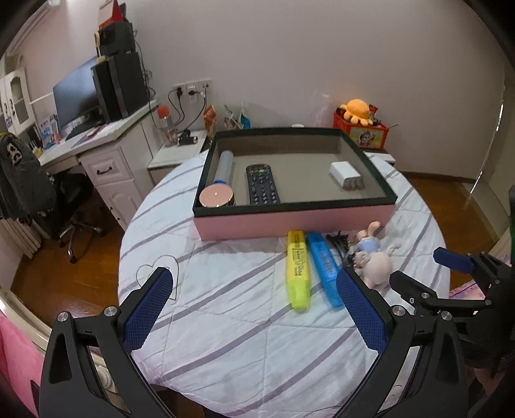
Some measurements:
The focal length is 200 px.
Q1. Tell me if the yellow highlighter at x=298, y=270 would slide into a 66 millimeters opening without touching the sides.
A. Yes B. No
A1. A

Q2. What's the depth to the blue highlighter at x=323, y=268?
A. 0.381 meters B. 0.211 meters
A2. B

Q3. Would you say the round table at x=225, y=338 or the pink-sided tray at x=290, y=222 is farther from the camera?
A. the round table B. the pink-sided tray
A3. B

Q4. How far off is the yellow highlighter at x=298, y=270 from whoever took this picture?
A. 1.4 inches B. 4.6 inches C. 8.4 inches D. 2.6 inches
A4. C

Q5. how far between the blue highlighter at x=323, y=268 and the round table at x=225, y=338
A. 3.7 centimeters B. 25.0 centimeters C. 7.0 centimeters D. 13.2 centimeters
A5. D

